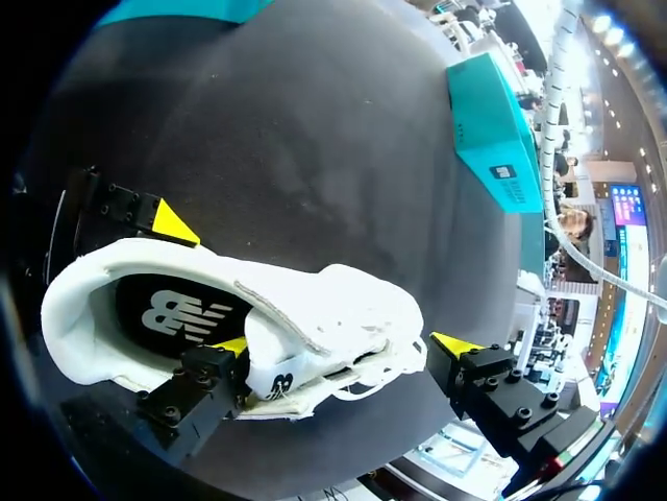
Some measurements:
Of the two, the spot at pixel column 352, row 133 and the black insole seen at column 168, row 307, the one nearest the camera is the black insole seen at column 168, row 307.
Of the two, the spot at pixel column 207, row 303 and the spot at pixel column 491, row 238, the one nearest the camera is the spot at pixel column 207, row 303.
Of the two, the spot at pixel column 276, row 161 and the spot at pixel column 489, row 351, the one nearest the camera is the spot at pixel column 489, row 351.
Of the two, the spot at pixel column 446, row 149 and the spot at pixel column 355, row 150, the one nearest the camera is the spot at pixel column 355, row 150.
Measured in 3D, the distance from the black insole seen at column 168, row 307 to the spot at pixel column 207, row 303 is 0.027 meters.
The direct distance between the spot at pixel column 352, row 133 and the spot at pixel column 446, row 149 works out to 0.213 meters.
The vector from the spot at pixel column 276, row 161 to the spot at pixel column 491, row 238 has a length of 0.519 meters.
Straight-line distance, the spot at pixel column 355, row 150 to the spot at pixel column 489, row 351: 0.222 meters.
